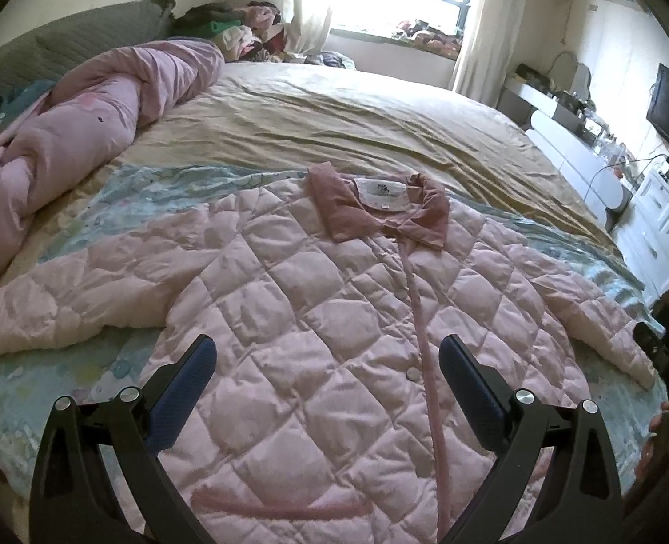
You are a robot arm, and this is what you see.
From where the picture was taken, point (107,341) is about 241 mm away.
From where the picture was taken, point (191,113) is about 666 mm away.
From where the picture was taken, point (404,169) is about 546 mm away.
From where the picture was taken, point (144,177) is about 437 mm away.
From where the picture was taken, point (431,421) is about 221 mm away.
